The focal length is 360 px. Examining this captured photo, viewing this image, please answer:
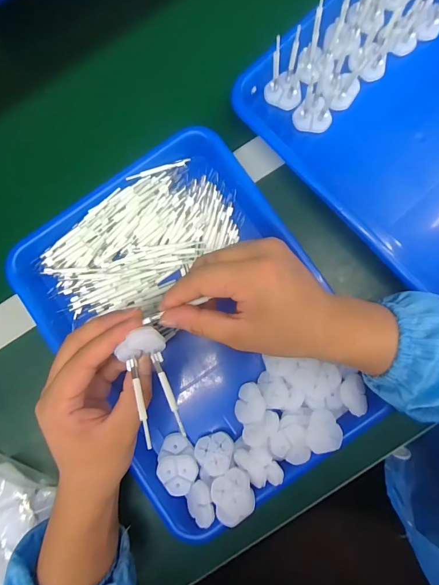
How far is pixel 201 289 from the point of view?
24.6 centimetres

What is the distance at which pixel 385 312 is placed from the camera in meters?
0.28

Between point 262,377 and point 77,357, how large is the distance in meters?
0.18

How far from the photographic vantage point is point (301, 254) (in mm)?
339

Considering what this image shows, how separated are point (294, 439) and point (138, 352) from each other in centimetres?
16.2

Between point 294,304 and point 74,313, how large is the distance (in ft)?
0.75

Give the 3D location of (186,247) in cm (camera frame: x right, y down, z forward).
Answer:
(-3.3, -4.4, 35.5)

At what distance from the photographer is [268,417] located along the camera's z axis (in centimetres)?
32.7

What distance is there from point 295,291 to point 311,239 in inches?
5.90

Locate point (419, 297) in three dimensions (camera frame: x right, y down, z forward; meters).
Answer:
(0.164, 0.004, 0.294)

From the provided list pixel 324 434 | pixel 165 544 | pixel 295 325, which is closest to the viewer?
pixel 295 325

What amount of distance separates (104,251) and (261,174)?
182mm

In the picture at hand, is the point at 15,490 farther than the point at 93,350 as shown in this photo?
Yes

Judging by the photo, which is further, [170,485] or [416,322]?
[170,485]

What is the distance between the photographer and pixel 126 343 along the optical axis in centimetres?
25.9

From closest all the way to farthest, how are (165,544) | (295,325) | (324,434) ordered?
(295,325) < (324,434) < (165,544)

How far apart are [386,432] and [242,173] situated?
29.8 cm

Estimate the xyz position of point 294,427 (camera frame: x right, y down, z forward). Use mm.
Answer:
(67, 121, 322)

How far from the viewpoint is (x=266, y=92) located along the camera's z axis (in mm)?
365

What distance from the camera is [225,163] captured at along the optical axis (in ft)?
1.16

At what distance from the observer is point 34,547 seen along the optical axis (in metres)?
0.29

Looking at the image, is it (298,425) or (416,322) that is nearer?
(416,322)

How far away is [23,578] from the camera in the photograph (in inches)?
10.87
